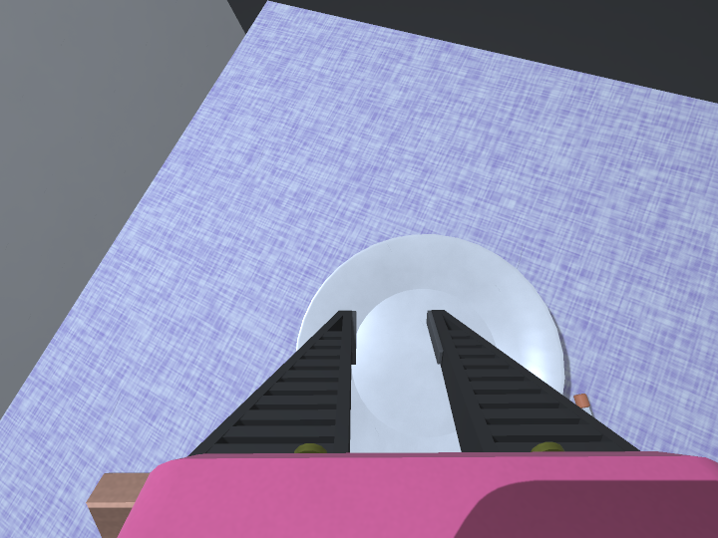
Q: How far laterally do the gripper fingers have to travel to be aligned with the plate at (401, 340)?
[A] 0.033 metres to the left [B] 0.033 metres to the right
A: [B]
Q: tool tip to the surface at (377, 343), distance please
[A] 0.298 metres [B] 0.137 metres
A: [A]
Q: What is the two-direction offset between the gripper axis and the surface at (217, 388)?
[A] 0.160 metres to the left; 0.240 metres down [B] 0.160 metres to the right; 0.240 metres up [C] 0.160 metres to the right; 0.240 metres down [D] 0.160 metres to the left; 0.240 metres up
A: [A]
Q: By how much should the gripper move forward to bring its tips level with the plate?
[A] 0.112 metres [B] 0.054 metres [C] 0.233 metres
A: [C]
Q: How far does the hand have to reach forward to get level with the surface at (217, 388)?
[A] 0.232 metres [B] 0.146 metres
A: [A]
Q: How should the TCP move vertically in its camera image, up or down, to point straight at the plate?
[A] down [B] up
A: [A]
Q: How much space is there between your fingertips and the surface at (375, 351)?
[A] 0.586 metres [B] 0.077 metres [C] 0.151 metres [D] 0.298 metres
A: [D]
